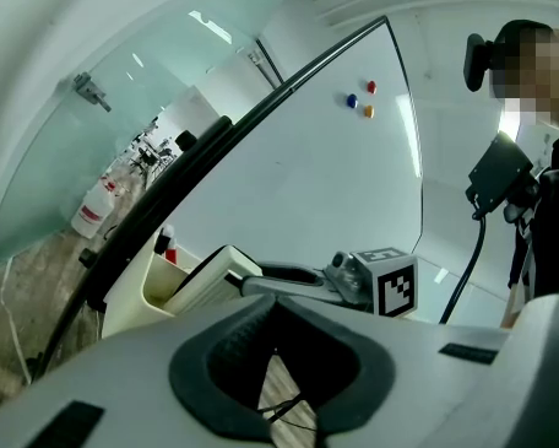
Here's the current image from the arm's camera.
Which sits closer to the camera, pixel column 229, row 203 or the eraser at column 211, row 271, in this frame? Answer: Looks like the eraser at column 211, row 271.
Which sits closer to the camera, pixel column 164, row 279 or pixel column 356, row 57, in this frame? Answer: Looks like pixel column 164, row 279.
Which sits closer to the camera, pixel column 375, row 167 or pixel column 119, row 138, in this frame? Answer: Looks like pixel column 375, row 167.
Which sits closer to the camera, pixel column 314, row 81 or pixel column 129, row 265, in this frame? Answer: Looks like pixel column 129, row 265.
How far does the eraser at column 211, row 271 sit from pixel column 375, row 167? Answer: About 0.455 metres.
